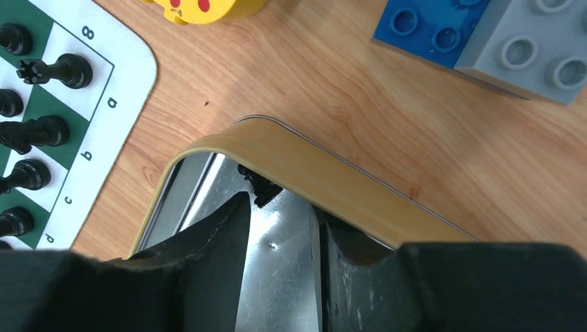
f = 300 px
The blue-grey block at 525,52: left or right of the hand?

Right

